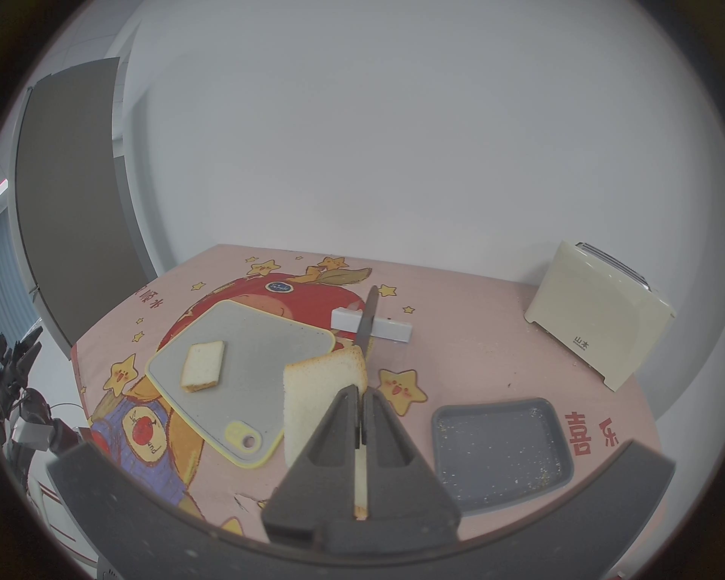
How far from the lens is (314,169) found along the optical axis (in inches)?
16.84

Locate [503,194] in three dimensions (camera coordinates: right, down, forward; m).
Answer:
(0.308, -0.207, 0.345)

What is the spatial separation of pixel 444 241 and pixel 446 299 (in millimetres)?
154

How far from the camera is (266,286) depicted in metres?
0.40

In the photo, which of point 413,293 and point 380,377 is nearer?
point 380,377

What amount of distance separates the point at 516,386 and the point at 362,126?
0.54 meters

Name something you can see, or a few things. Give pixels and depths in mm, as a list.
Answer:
- grey tray (501,445): 142 mm

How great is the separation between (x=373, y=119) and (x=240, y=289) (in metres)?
0.46

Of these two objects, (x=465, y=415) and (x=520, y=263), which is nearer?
(x=465, y=415)

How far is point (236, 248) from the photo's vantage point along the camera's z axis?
595mm

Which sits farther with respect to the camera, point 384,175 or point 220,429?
point 384,175

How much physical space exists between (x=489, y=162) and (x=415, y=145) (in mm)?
159

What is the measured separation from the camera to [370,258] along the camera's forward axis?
1.685 ft

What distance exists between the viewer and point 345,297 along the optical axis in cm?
36.7

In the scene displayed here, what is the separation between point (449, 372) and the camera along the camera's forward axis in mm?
231

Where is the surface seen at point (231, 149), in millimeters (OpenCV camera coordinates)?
(-378, -413, 437)

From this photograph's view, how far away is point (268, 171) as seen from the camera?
0.45 metres

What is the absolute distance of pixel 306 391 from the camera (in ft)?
0.30
